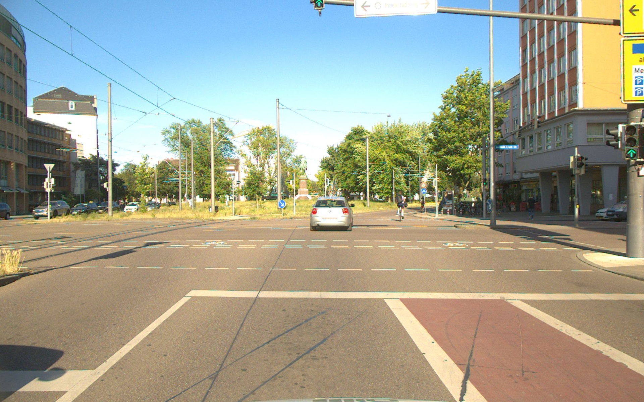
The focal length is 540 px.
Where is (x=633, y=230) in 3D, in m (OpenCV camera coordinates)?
(12.41, 1.25, 21.93)

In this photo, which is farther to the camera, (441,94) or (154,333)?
(441,94)

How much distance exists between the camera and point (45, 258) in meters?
13.2

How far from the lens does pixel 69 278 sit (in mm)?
9787

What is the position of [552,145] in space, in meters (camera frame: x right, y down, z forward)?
(19.92, -4.38, 47.82)

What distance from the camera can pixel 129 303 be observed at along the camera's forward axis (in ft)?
25.2

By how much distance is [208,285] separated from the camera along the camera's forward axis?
9106 mm

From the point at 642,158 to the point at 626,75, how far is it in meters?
35.1

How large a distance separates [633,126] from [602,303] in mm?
41872

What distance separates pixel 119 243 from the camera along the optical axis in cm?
1762

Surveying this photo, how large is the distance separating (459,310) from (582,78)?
42085 millimetres

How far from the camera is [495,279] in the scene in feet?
33.4

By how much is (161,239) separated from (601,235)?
16.0 m

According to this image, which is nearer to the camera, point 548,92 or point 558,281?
point 558,281

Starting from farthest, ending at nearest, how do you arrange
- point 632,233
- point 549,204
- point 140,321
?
point 549,204, point 632,233, point 140,321

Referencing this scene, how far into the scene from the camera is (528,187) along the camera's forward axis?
241ft

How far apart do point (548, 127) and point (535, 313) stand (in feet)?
149

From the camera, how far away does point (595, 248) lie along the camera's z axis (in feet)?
50.7

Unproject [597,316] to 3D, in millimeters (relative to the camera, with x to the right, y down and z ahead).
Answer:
(3582, 1498, 7175)

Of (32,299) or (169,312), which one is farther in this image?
(32,299)

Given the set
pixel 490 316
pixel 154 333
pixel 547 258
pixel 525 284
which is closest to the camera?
pixel 154 333

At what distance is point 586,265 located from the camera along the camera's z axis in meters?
12.1

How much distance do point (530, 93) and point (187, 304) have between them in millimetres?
52069
